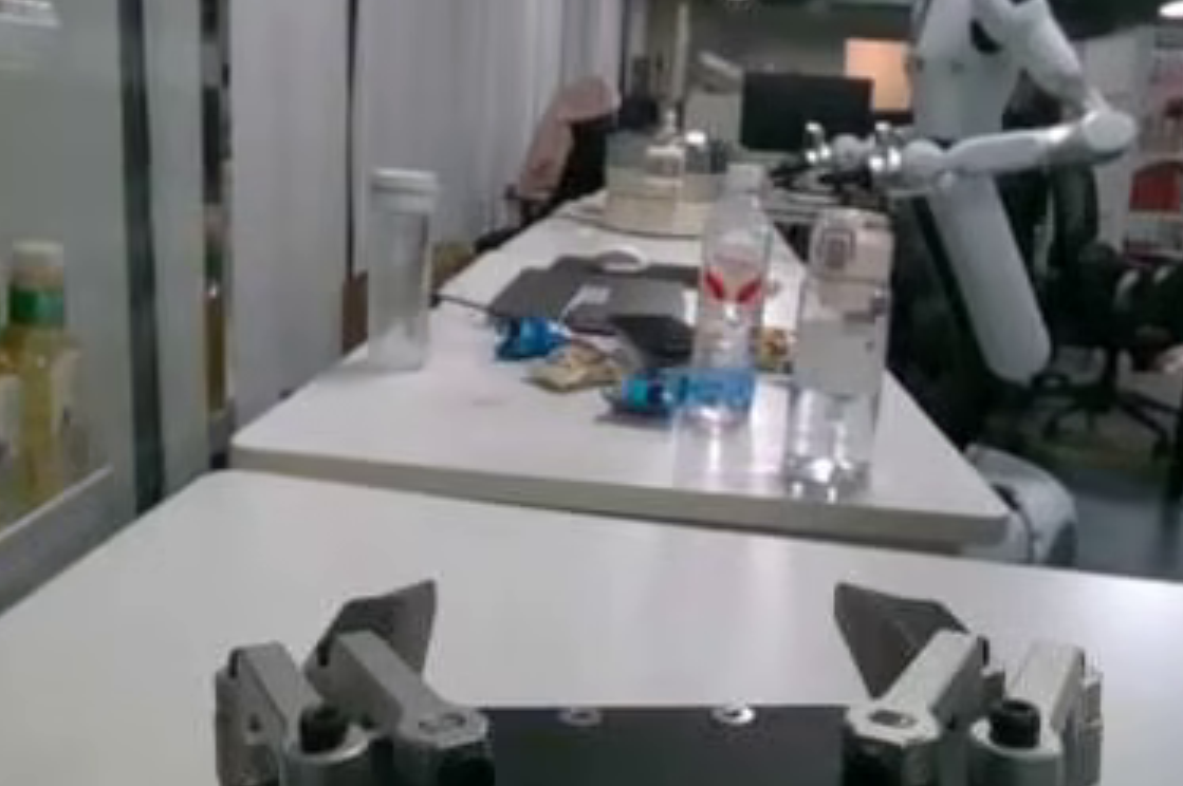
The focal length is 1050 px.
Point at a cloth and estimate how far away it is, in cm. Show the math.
Position in the image: (588, 96)
Endpoints: (518, 195), (601, 79)
Size in pixels = sqrt((601 - 518)^2 + (195 - 79)^2) = 143 px
Real size: about 69.7 cm
Depth = focal length * real size / size in pixels = 1050 * 69.7 / 143 = 511.8 cm
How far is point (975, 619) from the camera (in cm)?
59.1
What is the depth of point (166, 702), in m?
0.461
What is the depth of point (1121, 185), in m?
5.033
